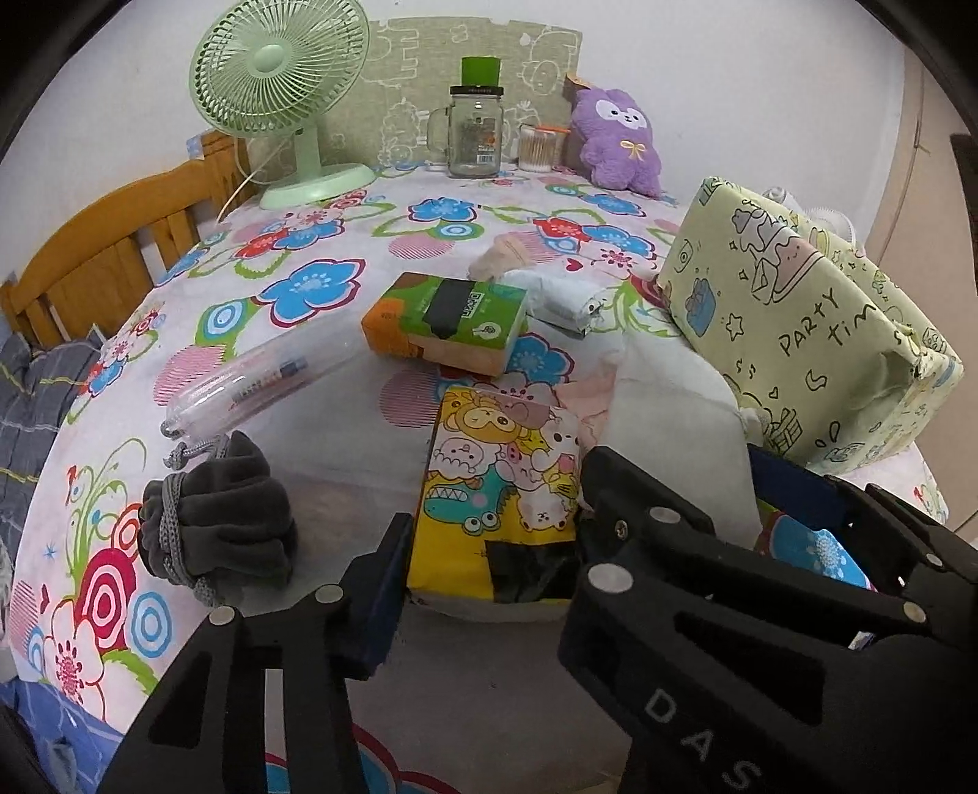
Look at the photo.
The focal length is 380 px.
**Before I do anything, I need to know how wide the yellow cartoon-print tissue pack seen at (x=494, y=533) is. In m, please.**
0.05 metres

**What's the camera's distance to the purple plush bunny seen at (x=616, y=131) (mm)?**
412 millimetres

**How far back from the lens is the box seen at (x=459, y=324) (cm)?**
16 centimetres

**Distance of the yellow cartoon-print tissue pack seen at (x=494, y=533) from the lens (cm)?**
10 centimetres

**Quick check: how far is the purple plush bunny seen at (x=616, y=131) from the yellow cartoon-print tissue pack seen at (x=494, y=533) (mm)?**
596 millimetres

